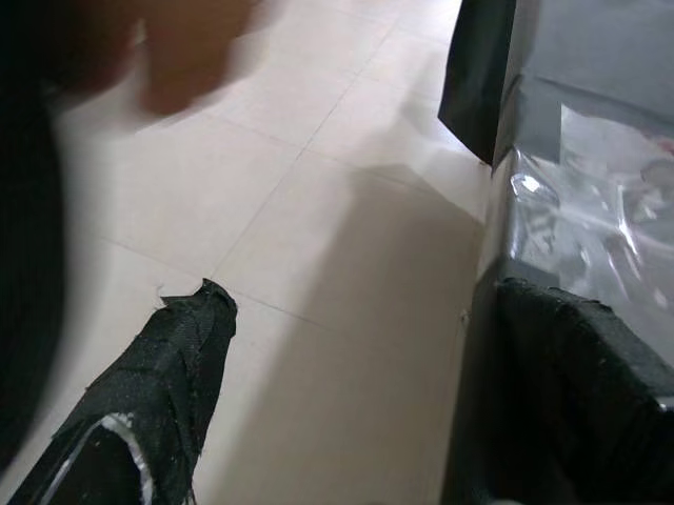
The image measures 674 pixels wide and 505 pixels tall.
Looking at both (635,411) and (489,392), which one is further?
(489,392)

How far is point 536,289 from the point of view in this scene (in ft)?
0.305

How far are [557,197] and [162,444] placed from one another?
0.402ft

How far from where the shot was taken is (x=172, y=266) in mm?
944

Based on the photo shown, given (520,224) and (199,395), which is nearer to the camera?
(199,395)

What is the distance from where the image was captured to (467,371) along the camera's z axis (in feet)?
0.330

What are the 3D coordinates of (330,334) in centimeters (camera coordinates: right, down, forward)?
(-1.9, 16.4, 88.9)

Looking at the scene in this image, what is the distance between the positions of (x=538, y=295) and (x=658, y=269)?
64 mm

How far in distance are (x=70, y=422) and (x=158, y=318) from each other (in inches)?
1.01

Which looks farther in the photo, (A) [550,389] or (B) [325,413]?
(B) [325,413]

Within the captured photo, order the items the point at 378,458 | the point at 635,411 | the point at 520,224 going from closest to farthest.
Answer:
1. the point at 635,411
2. the point at 520,224
3. the point at 378,458

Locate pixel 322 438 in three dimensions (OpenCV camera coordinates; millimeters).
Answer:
(-30, 334, 786)

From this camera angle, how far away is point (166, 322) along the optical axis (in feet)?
0.256

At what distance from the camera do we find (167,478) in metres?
0.065

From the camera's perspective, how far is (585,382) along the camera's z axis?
0.229ft

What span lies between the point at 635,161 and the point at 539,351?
4.15 inches

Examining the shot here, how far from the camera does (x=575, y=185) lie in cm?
13.6

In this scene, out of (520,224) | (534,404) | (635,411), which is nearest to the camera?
(635,411)

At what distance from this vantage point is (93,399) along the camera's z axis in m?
0.062

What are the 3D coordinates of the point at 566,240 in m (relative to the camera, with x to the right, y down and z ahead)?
(0.063, -0.004, 0.121)

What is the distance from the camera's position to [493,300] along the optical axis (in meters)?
0.104

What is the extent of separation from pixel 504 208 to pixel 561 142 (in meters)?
0.046
